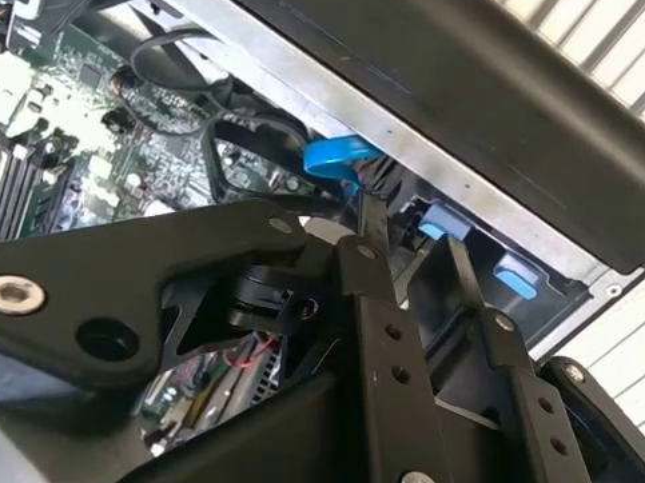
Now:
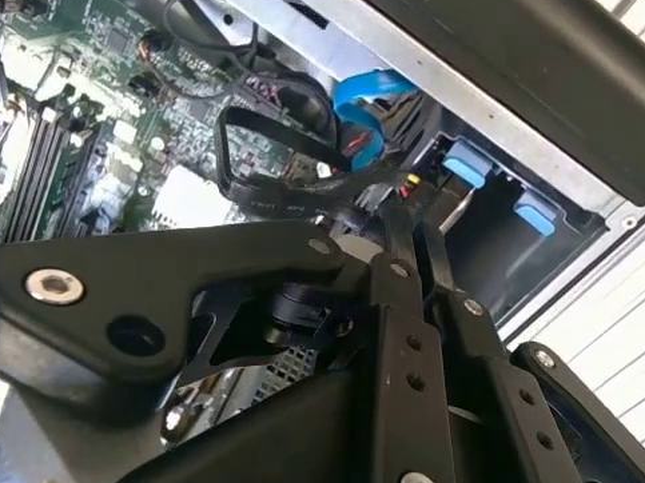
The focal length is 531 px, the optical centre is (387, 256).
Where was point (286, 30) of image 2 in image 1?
[258, 81]
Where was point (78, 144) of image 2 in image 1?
[51, 181]
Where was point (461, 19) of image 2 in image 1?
[433, 89]
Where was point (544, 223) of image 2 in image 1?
[525, 288]
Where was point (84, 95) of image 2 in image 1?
[58, 129]
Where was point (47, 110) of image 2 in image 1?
[18, 147]
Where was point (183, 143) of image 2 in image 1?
[160, 178]
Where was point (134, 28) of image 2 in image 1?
[106, 64]
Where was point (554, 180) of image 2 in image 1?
[534, 249]
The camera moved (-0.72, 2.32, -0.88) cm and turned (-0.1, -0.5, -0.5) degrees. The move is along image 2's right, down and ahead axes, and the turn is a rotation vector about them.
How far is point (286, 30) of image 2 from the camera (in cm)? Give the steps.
In image 1: (258, 81)
Lens distortion: small
With the camera's turn undone = (258, 81) rotated by (0.1, 0.5, 0.5) degrees = (264, 79)
Parallax in y = 79 - 30 = 49 px
Pixels from centre = 79 - 256 = -177 px
Depth = (focal length * move down - pixels from centre * move ahead) / parallax = (531 * 2.32 - (-177) * (-0.88)) / 49 = (1231.92 - 155.76) / 49 = 1076.16 / 49 = 22.0 cm
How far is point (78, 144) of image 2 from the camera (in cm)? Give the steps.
In image 1: (51, 181)
Lens distortion: small
With the camera's turn undone = (51, 181) rotated by (0.1, 0.5, 0.5) degrees = (58, 178)
Parallax in y = 178 - 144 = 34 px
Pixels from centre = 178 - 256 = -78 px
Depth = (focal length * move down - pixels from centre * move ahead) / parallax = (531 * 2.32 - (-78) * (-0.88)) / 34 = (1231.92 - 68.64) / 34 = 1163.28 / 34 = 34.2 cm
